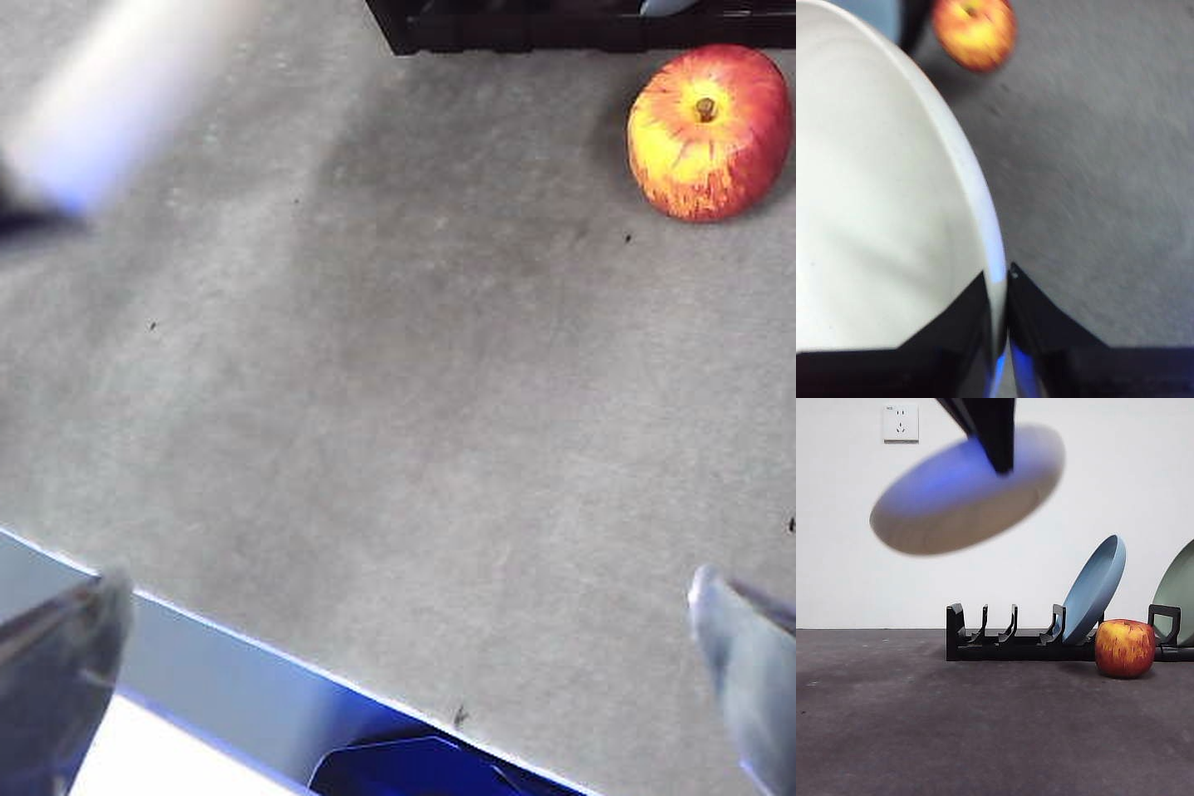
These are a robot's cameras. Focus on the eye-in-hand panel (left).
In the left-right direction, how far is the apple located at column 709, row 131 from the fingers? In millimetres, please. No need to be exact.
Right by 124 mm
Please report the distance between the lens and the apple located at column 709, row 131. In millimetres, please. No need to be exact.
347 mm
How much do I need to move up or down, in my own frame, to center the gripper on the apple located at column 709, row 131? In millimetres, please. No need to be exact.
Up by 66 mm
